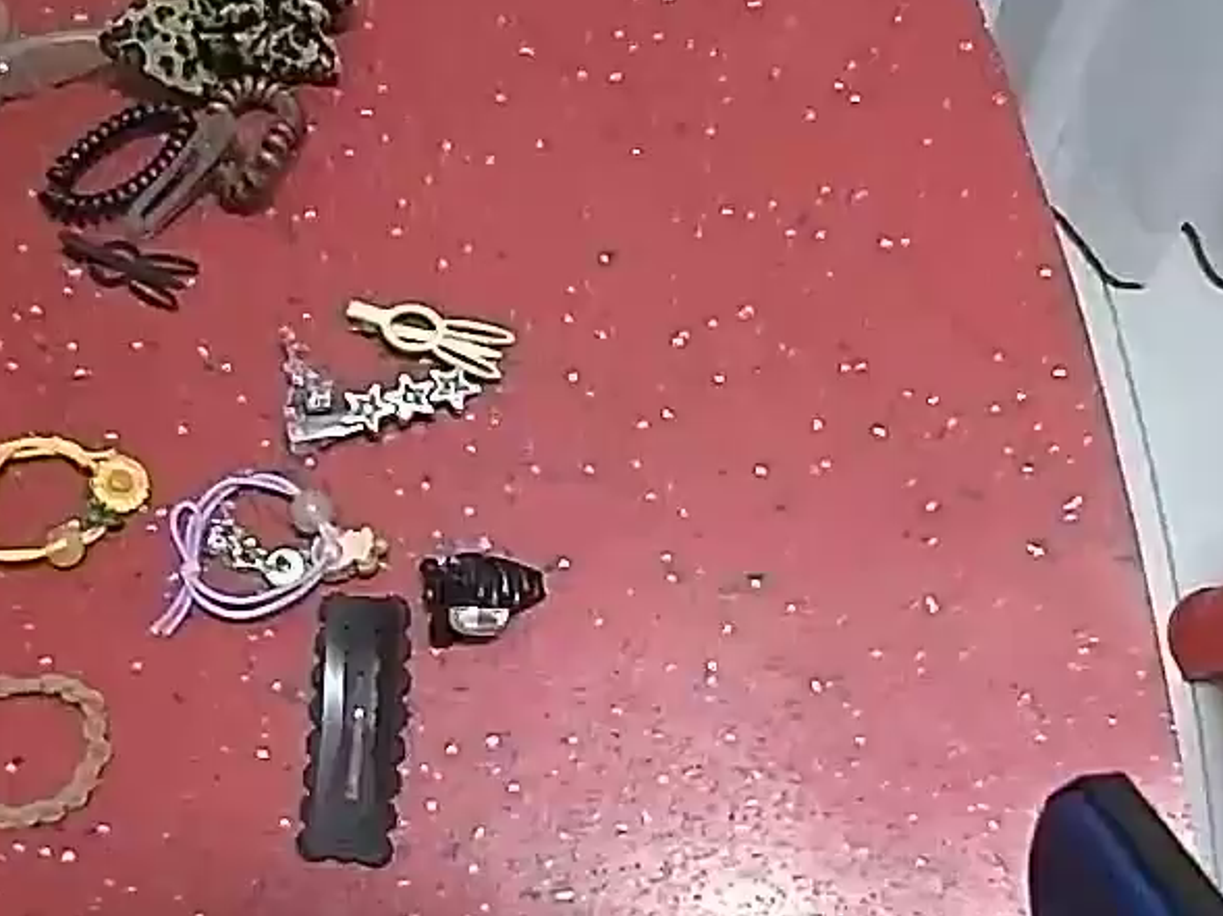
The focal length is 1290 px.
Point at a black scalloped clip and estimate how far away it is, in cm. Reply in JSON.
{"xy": [364, 701], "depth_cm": 37.6}
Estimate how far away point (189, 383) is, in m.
0.436
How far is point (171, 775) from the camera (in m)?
0.374
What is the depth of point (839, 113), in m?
0.476
